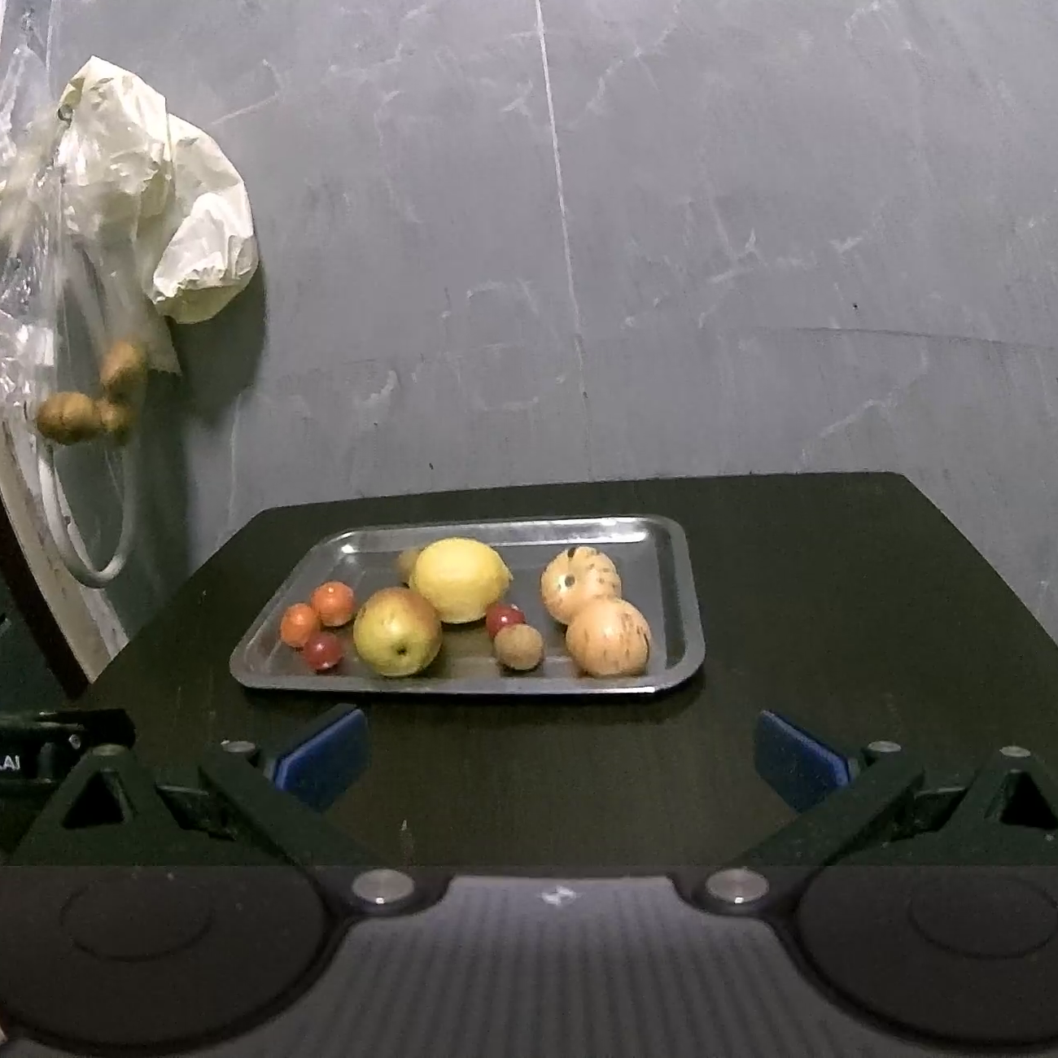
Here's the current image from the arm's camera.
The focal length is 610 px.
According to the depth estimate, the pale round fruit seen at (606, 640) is 36.2 cm from the camera.
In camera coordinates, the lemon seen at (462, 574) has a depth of 38.4 cm.
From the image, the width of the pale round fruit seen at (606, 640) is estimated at 5.2 cm.
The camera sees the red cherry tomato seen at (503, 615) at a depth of 38.5 cm.
